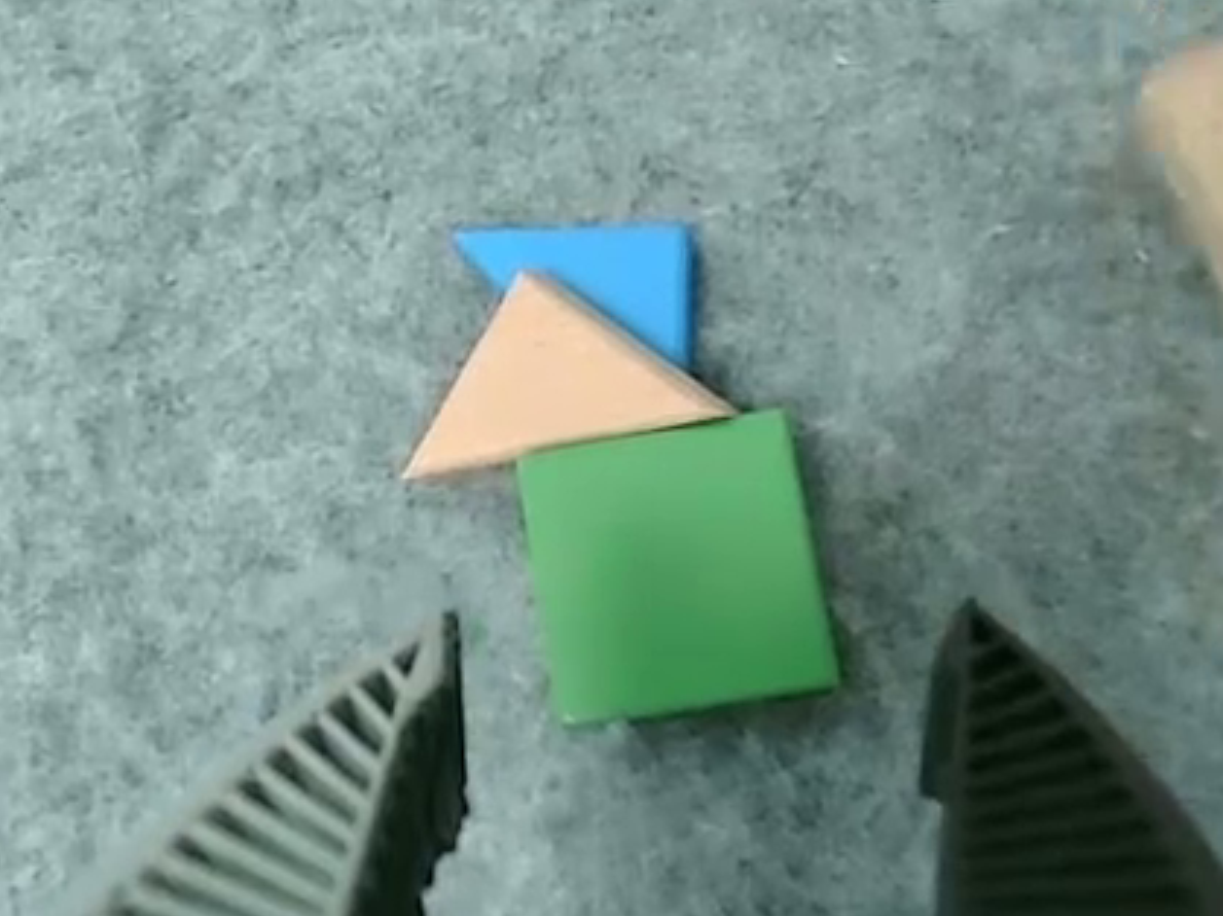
### For my lab report, what is the width of the green square located at (672, 555), in centimetres?
3.2 cm

### depth of the tan triangle located at (556, 374)
[centimetres]
15.6 cm

